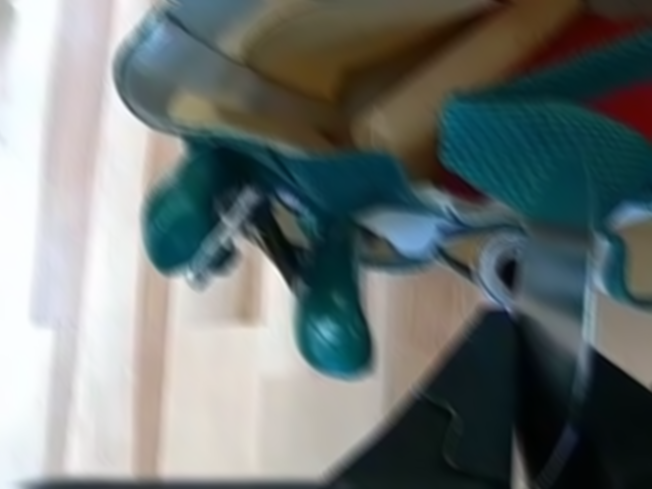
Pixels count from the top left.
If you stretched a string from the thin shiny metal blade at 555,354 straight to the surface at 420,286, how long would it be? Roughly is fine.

Roughly 19 centimeters.

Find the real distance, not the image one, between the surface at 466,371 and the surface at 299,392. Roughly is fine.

Roughly 21 centimeters.

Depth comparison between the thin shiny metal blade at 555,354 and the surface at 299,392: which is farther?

The surface at 299,392.

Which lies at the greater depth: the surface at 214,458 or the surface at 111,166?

The surface at 111,166.

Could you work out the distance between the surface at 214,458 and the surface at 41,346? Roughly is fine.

Roughly 10 centimeters.

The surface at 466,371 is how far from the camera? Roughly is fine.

Roughly 8 centimeters.

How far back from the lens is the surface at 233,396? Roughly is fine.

Roughly 29 centimeters.

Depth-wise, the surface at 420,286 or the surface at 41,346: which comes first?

The surface at 420,286.

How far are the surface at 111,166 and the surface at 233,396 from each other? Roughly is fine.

Roughly 13 centimeters.

